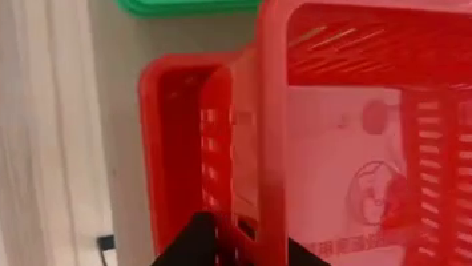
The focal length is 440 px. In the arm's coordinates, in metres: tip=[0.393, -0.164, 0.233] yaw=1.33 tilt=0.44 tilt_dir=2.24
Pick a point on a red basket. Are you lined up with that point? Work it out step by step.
Red basket: at (398, 137)
Where the gripper would land: (123, 173)
Error right in the image: about 0.087 m
Error up in the image: about 0.024 m
Image right, in the arm's axes = (cos(yaw), sin(yaw)) = (cos(1.33), sin(1.33)) = (0.238, 0.971)
Image up, in the arm's axes = (-sin(yaw), cos(yaw)) = (-0.971, 0.238)
Move = error right * image right + error up * image up = 0.087 * (0.238, 0.971) + 0.024 * (-0.971, 0.238) = (-0.003, 0.090) m
Target = tip + move = (0.393, -0.164) + (-0.003, 0.090) = (0.390, -0.074) m
Length of the move = sqrt((-0.003)^2 + 0.090^2) = 0.090 m
Lined up (within 0.02 m)? 0.090 >= 0.02, so no
